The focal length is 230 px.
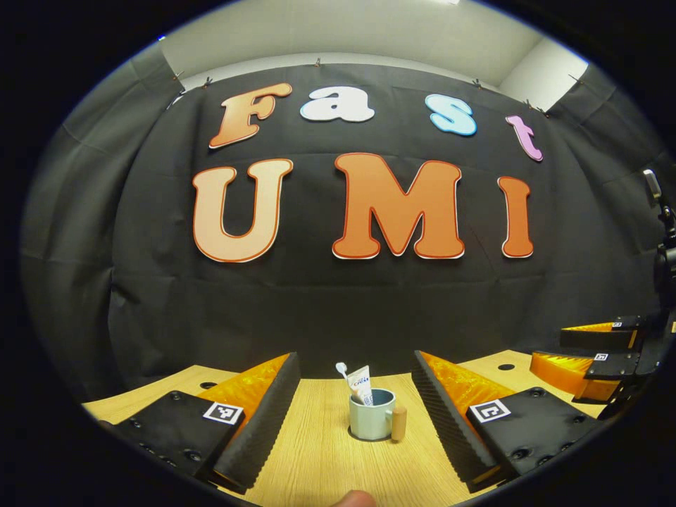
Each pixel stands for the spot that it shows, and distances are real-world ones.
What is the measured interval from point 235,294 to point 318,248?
271 mm

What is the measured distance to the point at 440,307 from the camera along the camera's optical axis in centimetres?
56.7

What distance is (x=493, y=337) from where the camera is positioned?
1.872ft

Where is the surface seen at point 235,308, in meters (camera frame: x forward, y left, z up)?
(0.559, 0.284, -0.168)

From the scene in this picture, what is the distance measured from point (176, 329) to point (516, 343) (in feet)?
3.86

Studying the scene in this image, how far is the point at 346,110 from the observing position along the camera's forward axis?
609mm

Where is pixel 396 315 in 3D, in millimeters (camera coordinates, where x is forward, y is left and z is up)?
(564, -156, -189)

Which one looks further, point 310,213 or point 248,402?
point 310,213

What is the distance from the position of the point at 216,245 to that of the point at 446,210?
647 mm

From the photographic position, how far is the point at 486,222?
573 mm

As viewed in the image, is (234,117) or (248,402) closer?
(248,402)

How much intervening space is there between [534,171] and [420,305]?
2.508 feet

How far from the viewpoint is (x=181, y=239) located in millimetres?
581

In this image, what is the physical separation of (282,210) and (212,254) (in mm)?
246

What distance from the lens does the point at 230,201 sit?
1.924 ft

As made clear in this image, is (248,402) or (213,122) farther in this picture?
(213,122)

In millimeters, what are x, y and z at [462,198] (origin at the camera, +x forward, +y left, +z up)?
(573, -363, 188)

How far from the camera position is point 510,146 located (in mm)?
582

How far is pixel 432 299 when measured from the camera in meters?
0.57

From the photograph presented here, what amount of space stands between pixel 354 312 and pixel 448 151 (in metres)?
0.62

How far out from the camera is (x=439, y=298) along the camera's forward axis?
1.863 feet
